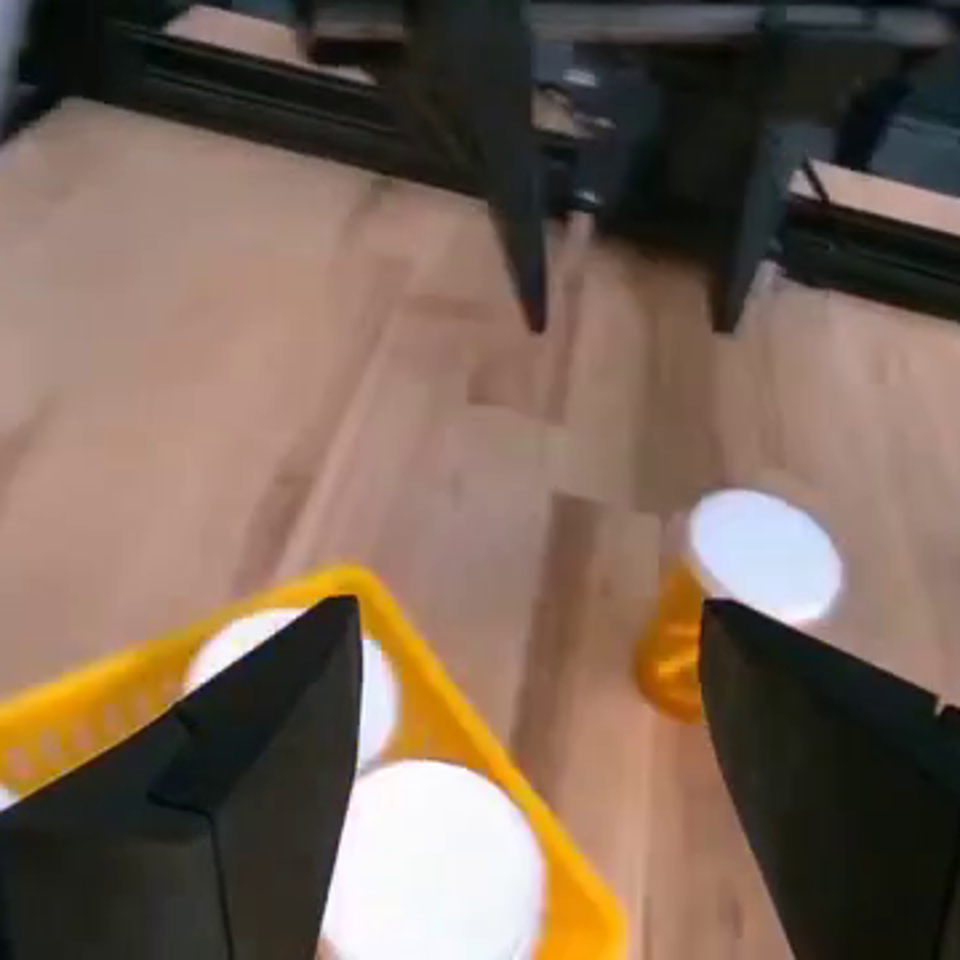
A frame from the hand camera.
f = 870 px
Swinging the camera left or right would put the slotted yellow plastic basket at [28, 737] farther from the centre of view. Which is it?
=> right
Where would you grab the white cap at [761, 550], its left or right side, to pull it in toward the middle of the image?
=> left
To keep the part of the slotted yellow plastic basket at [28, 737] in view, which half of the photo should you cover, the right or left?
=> right
